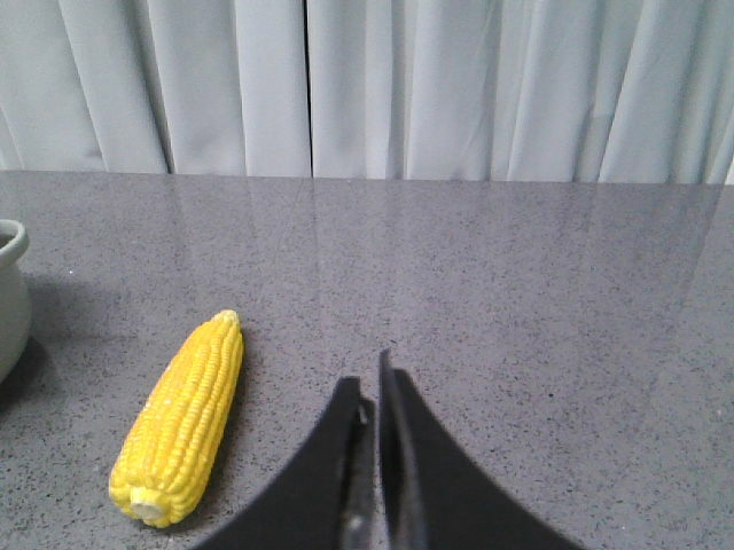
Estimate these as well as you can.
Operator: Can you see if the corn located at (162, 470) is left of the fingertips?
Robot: Yep.
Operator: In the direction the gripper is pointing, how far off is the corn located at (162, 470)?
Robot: About 0.144 meters.
